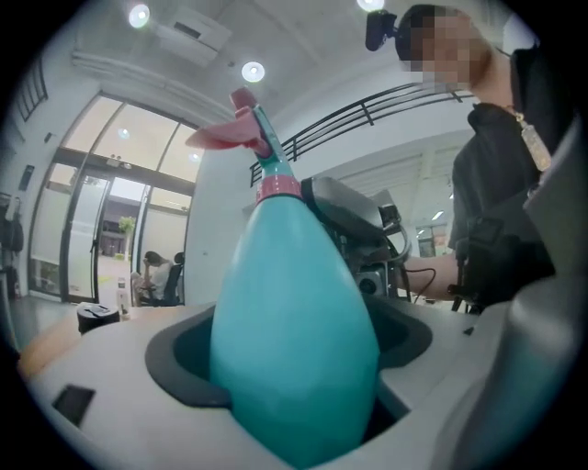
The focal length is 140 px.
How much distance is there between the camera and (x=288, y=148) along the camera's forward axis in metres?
2.357

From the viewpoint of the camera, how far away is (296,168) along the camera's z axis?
205.4cm

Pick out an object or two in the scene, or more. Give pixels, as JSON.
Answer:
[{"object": "pink trigger", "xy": [225, 137]}, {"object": "dark pink collar", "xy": [277, 188]}]

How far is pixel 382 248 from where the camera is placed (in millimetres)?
149

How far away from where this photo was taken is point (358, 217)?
11.8 centimetres
